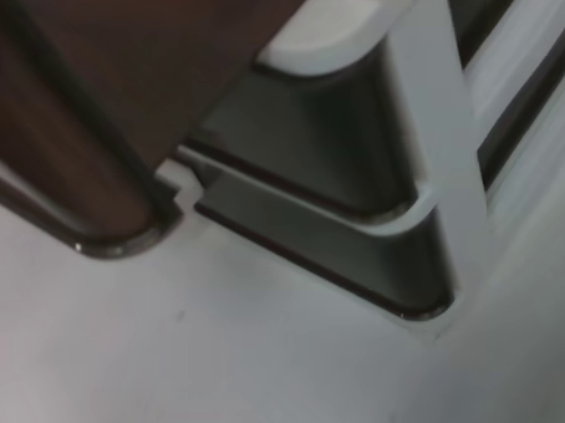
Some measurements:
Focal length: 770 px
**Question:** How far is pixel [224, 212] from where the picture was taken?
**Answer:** 0.389 m

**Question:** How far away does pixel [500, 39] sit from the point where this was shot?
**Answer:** 0.287 m

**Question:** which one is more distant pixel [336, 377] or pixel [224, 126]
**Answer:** Pixel [336, 377]

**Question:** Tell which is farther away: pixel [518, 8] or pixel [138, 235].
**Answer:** Pixel [518, 8]

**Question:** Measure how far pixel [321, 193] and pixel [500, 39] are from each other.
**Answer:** 0.090 m

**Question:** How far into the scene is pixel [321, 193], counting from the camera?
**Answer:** 0.274 m

